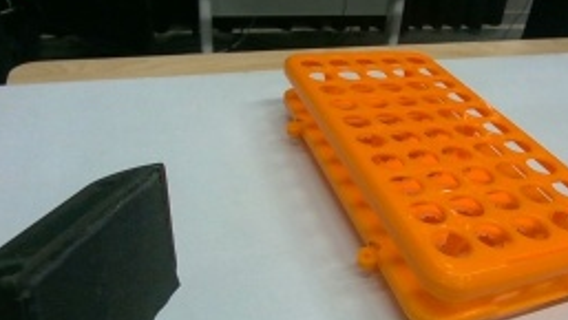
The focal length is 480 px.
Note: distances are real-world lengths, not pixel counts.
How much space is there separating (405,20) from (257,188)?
93.47 inches

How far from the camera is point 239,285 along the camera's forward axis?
24.7 cm

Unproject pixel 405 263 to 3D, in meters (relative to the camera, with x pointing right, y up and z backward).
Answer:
(0.059, -0.050, -0.226)

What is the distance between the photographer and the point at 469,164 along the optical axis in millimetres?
260

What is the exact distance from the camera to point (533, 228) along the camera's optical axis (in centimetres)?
22.1

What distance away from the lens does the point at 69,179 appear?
0.317m

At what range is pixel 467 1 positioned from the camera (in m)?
2.512

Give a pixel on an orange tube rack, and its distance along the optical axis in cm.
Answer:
[454,184], 25.1 cm

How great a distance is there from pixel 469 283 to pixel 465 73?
35.9 centimetres

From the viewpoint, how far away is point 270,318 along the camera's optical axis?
0.231 m

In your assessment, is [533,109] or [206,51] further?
[206,51]

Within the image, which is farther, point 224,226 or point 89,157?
point 89,157

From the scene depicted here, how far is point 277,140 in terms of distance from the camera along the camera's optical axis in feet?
1.195

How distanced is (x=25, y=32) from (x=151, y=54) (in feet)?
1.510

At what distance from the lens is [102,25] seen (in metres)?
1.807

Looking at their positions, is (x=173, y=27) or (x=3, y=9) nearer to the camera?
(x=3, y=9)

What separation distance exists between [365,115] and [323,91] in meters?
0.044

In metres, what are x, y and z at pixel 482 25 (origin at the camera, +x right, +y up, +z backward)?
(1.140, 0.778, -2.626)
